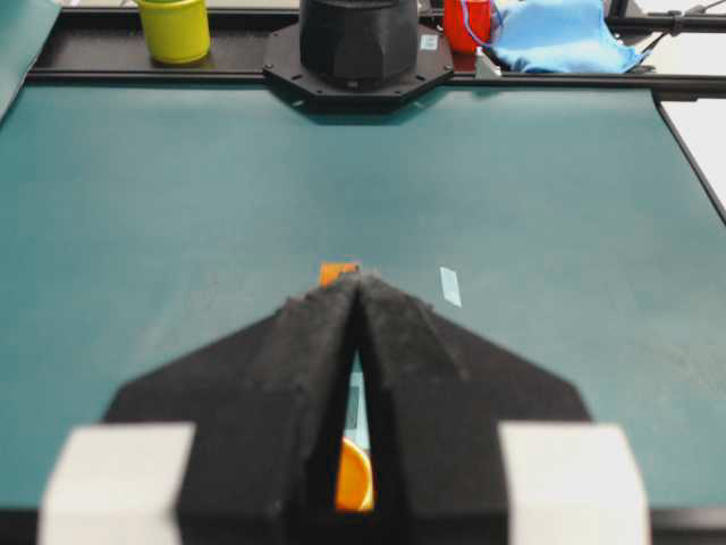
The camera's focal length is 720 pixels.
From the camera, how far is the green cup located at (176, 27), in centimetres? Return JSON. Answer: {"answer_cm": 83}
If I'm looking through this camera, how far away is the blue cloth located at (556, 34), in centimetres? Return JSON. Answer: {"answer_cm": 90}
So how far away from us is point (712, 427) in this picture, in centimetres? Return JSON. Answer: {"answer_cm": 46}
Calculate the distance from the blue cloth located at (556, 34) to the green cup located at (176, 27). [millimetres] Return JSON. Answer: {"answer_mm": 462}
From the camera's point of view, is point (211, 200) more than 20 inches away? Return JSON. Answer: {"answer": true}
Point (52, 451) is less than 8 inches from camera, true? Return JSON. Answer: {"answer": false}
